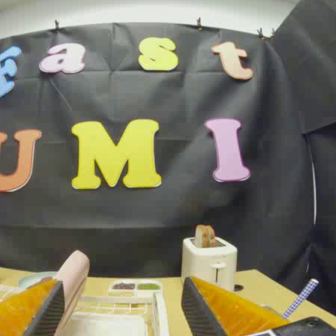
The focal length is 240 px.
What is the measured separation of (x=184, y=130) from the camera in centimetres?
100.4

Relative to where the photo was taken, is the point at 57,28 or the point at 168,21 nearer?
the point at 57,28

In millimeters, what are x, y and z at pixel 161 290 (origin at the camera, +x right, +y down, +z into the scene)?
(-6, 396, 598)

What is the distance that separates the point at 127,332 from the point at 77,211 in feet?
1.969

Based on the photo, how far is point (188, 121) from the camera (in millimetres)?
1016

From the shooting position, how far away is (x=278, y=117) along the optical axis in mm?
1043

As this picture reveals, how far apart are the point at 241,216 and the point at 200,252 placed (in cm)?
44.7

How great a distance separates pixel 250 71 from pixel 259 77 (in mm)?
64

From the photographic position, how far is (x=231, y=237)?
923 millimetres

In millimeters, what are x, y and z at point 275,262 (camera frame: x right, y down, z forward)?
(494, 453, 904)

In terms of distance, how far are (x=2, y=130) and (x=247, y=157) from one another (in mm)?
1079

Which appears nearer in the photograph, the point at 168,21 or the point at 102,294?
the point at 102,294

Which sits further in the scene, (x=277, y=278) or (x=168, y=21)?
(x=168, y=21)

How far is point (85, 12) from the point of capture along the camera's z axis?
3.704ft

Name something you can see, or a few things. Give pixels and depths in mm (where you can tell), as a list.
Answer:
- pink plate (74, 287)
- white toaster (209, 261): 546 mm
- checked spoon handle (301, 298): 271 mm

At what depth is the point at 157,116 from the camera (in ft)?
3.285

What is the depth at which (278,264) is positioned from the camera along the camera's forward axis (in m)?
0.901

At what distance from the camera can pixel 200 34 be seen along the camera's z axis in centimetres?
115.9
